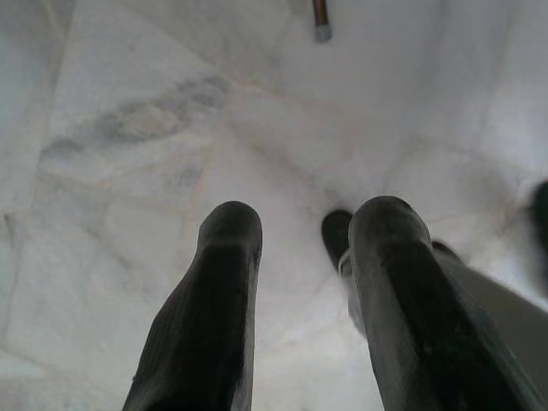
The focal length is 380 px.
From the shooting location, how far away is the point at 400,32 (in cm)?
56.4

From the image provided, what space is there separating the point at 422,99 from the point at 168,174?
1.400 ft

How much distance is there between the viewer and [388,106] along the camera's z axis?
57.7 centimetres

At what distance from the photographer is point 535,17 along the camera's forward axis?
1.755 feet

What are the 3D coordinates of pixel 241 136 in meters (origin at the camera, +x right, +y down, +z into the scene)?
(-0.053, -0.113, 0.615)

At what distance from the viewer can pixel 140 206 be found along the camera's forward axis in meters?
0.652

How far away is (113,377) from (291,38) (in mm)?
669

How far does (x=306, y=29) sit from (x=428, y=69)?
197 mm

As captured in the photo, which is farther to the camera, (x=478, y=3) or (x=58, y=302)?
(x=58, y=302)

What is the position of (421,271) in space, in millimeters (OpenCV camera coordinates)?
(27, 12, 68)

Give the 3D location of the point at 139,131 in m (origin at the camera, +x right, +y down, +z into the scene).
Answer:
(-0.230, -0.126, 0.642)

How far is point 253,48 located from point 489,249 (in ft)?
1.601

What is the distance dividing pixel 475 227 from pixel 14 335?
84.9 centimetres

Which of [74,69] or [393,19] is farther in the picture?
[74,69]

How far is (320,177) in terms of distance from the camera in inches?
23.73

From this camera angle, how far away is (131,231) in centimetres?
65.9

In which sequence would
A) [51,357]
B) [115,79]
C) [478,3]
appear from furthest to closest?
[51,357] > [115,79] > [478,3]

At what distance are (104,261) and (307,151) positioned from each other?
0.409 m

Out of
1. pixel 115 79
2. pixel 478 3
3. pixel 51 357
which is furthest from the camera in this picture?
pixel 51 357

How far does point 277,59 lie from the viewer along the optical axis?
59.5cm

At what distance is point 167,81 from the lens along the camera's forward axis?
2.057 ft

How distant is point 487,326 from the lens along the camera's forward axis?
0.061 metres
